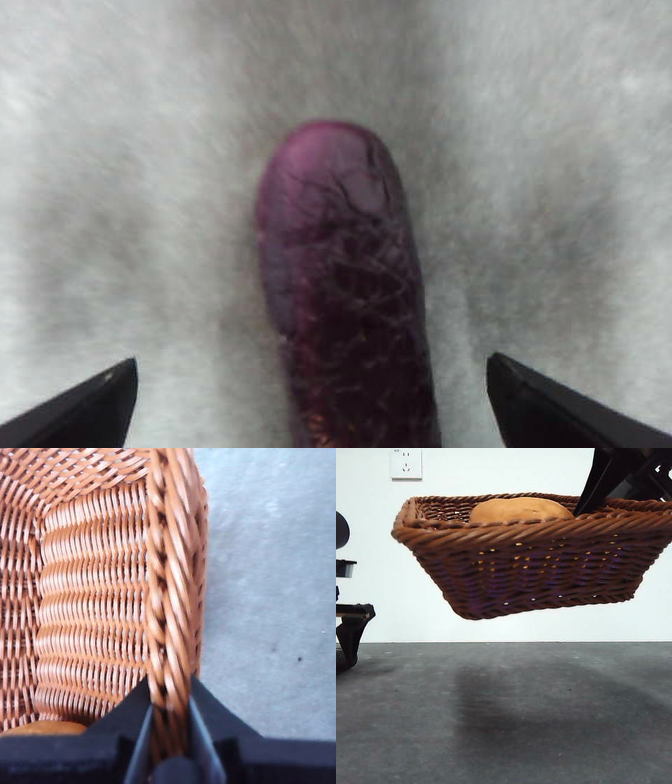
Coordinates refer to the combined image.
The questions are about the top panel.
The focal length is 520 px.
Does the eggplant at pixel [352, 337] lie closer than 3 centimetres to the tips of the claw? Yes.
